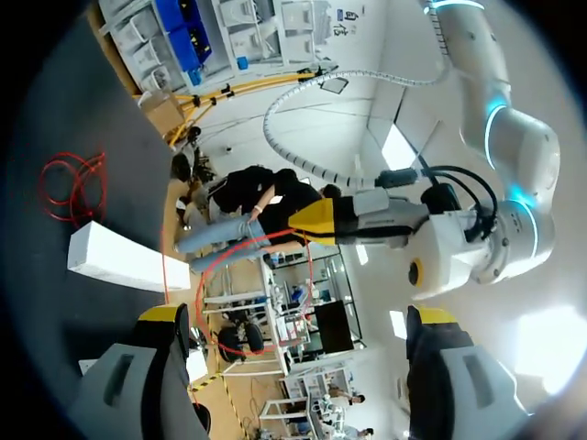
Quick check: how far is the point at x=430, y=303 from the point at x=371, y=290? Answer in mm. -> 2329 millimetres
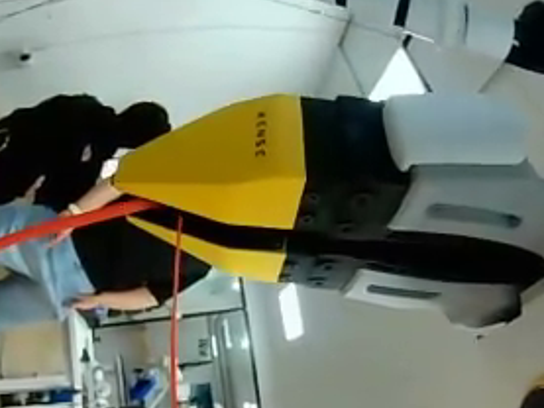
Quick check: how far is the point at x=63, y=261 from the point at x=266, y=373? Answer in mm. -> 4500 millimetres
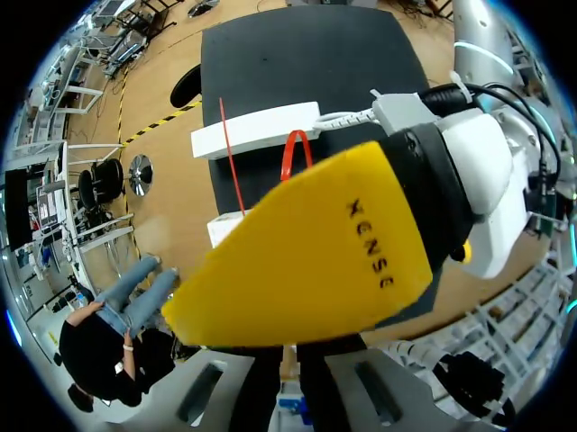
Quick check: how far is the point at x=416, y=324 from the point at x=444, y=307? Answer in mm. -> 351 millimetres
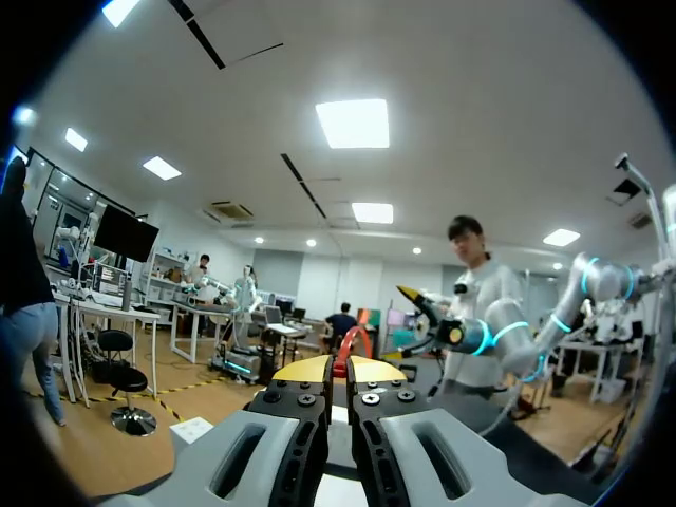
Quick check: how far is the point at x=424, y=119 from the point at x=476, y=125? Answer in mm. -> 494 millimetres
